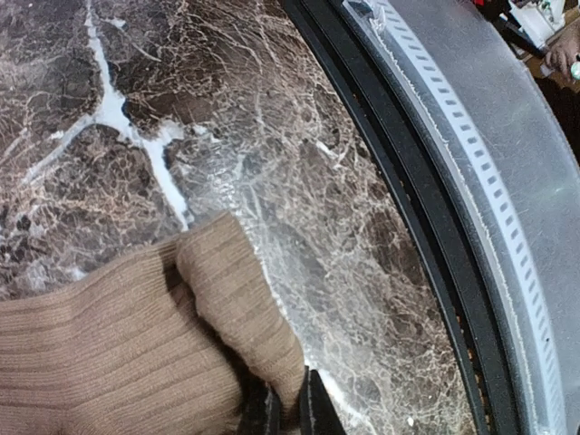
the tan sock horizontal side vs hand: Left.
viewer distance to the tan sock: 7.4 centimetres.
